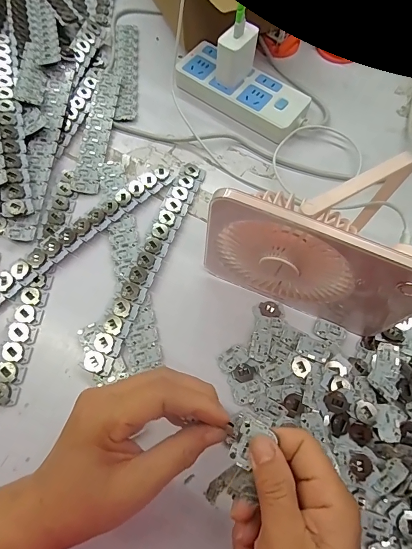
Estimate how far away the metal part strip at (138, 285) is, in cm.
36.2
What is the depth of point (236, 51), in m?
0.406
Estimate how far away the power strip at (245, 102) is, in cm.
44.9
